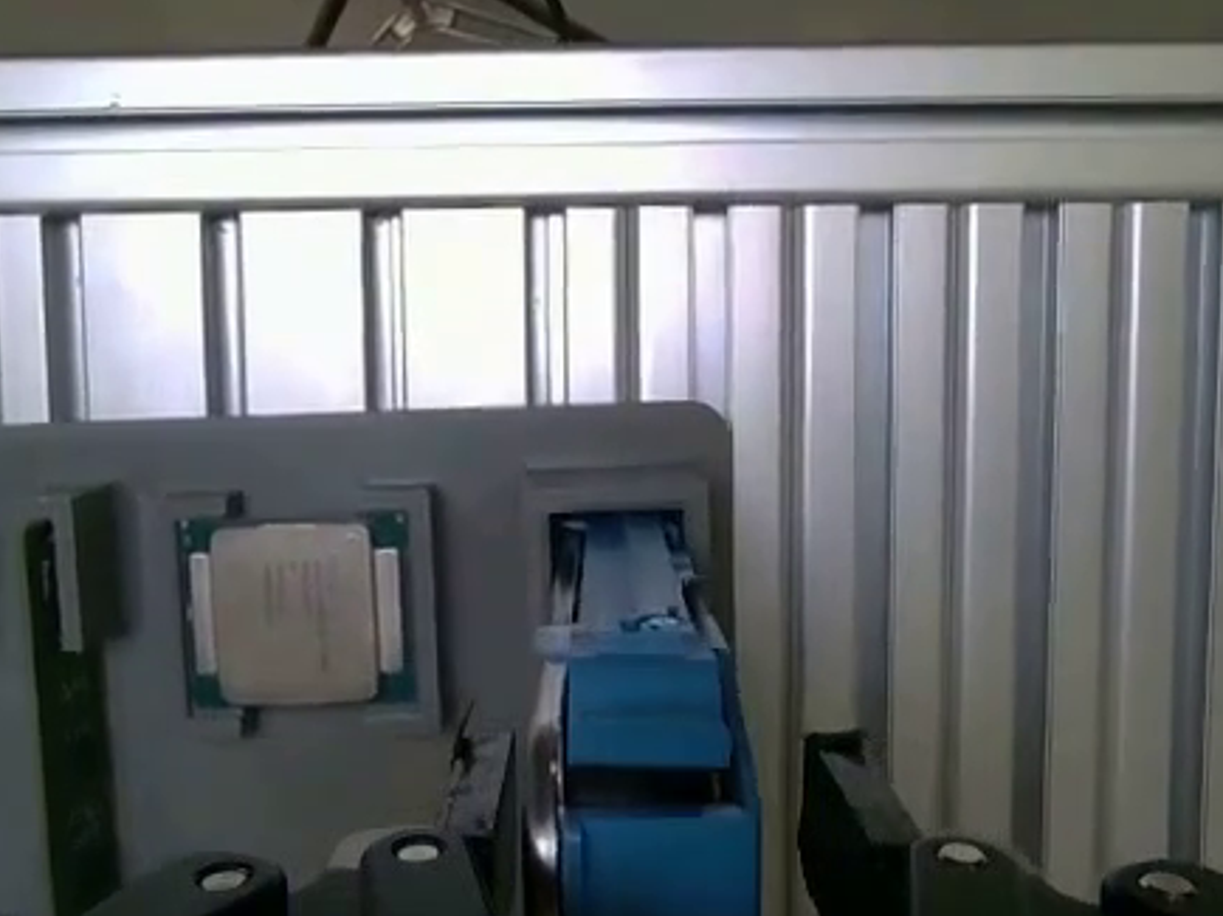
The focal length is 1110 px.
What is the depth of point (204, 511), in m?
0.256
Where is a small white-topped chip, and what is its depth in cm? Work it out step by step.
Pixel: (294, 604)
Opposite edges: (289, 526), (296, 704)
Size in the image = √((296 − 289)² + (704 − 526)²) = 178 px
Real size ≈ 4.2 cm
Depth = focal length × real size ÷ size in the image = 1110 × 4.2 ÷ 178 = 26.2 cm
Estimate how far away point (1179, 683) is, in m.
0.274
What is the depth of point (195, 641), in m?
0.255
